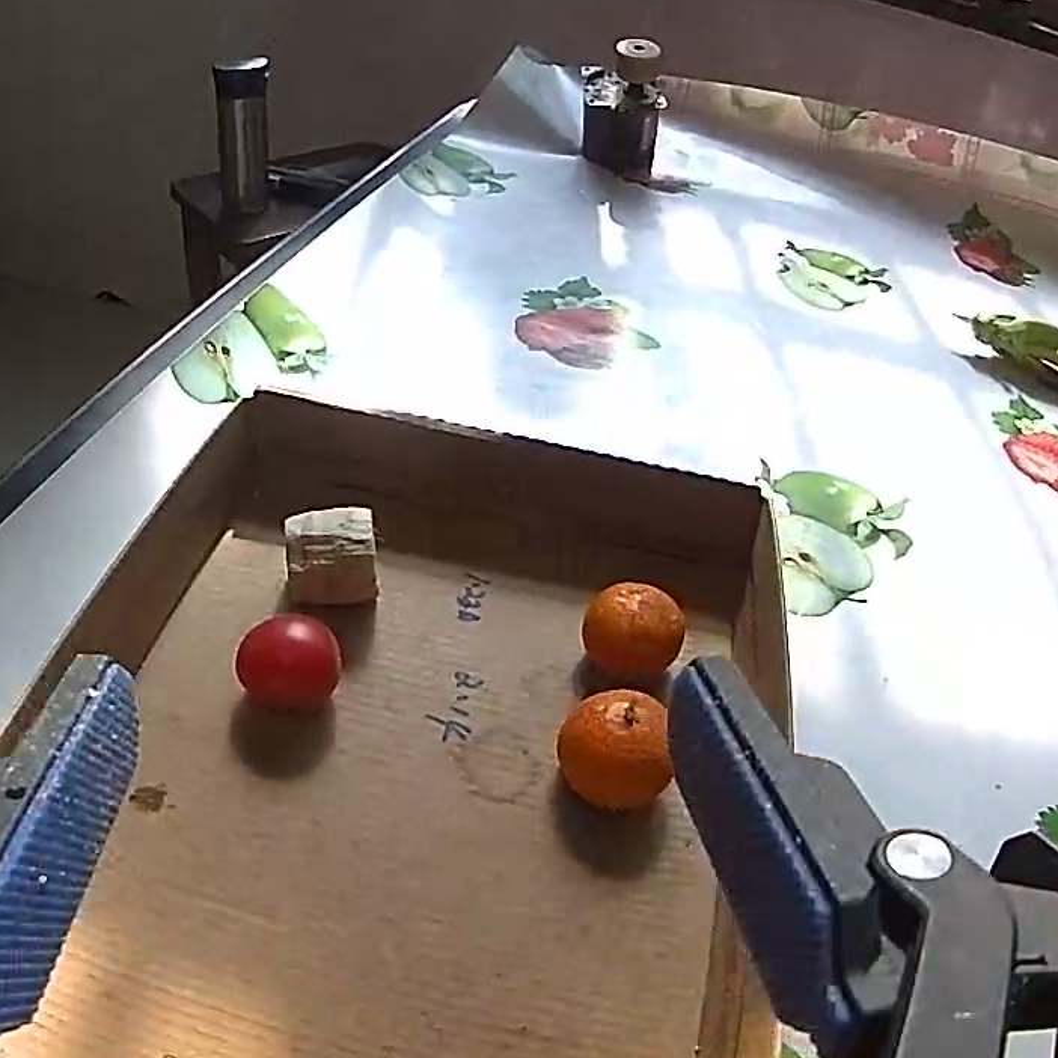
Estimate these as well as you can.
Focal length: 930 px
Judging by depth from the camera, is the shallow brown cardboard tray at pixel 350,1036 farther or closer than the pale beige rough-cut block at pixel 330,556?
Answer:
closer
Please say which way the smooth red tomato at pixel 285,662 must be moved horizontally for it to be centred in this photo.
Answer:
right
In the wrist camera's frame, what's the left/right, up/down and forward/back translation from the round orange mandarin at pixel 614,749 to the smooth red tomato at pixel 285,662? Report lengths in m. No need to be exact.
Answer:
left 0.09 m, up 0.02 m and forward 0.03 m
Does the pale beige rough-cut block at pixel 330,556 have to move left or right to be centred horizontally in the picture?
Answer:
right
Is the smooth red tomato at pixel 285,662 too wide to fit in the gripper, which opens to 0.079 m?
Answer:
no
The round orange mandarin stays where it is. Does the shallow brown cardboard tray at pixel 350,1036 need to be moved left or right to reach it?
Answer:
right
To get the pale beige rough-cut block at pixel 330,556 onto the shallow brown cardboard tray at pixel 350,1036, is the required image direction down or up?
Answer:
down
